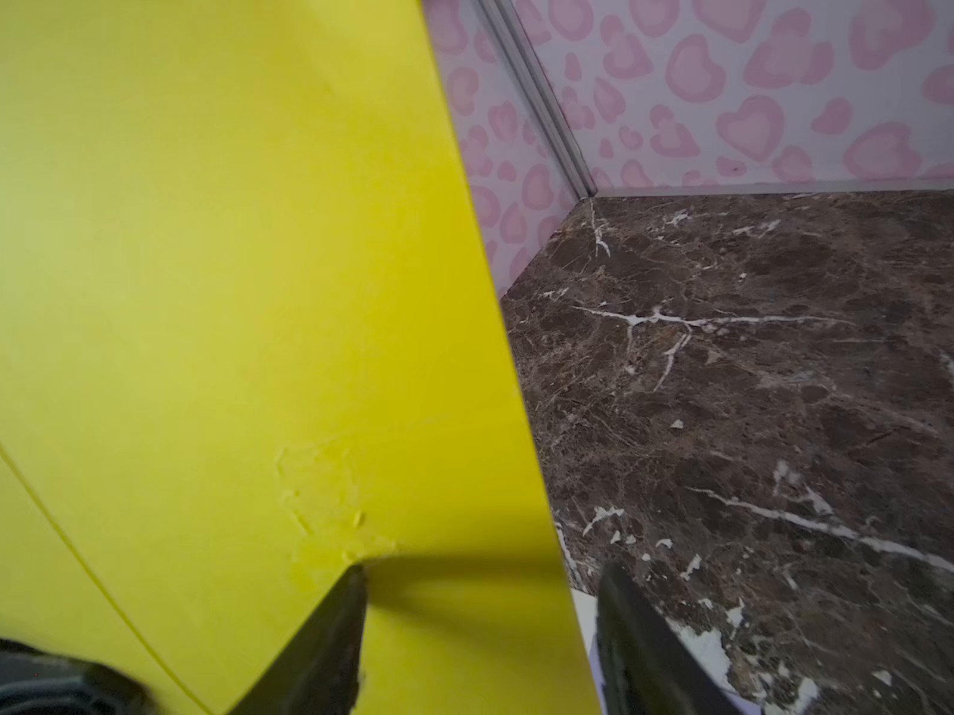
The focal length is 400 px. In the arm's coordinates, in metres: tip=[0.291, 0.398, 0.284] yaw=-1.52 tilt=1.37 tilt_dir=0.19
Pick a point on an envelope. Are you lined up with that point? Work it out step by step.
Envelope: at (189, 279)
Spot straight below the gripper: (481, 587)
Error right in the image ≈ -0.001 m
Error up in the image ≈ 0.018 m
Image right, in the arm's axes = (cos(yaw), sin(yaw)) = (cos(-1.52), sin(-1.52)) = (0.051, -0.999)
Image up, in the arm's axes = (-sin(yaw), cos(yaw)) = (0.999, 0.051)
Move = error right · image right + error up · image up = -0.001 · (0.051, -0.999) + 0.018 · (0.999, 0.051) = (0.018, 0.002) m
Goal = tip + move = (0.291, 0.398) + (0.018, 0.002) = (0.309, 0.400) m
Distance to move = √(0.018² + 0.002²) = 0.018 m
Lined up (within 0.02 m)? 0.018 < 0.02, so yes
